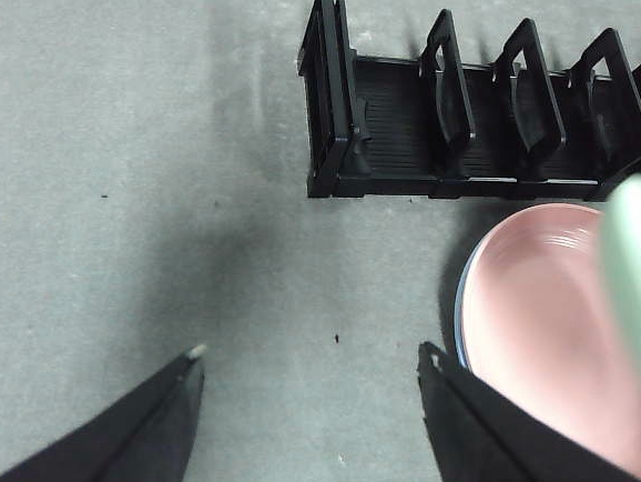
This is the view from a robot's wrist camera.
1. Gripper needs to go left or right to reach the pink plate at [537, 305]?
right
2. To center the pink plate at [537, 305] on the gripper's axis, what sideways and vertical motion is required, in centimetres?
Move the gripper 16.3cm right and 10.3cm down.
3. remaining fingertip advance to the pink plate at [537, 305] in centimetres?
22.3cm or so.
